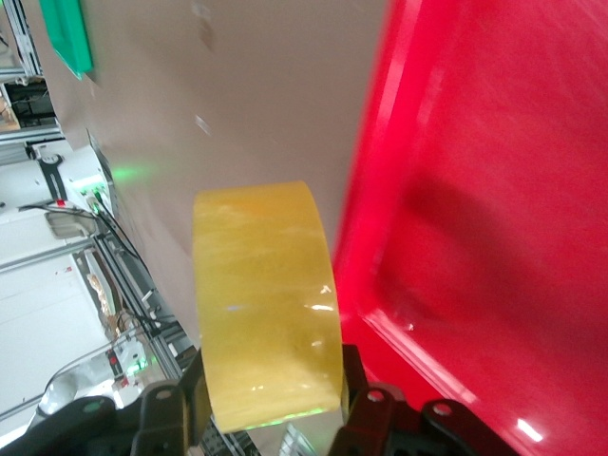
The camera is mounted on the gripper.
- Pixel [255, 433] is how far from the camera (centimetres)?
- It's roughly 72.5 cm from the lens.
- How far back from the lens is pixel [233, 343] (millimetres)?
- The camera is 118 mm from pixel [233, 343].
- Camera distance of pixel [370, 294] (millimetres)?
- Estimated at 317 mm.
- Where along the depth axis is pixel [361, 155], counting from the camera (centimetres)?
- 23.5 cm, roughly.
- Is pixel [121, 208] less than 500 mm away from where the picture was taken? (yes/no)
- no
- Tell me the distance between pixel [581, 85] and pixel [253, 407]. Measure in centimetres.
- It's about 18.7 cm.
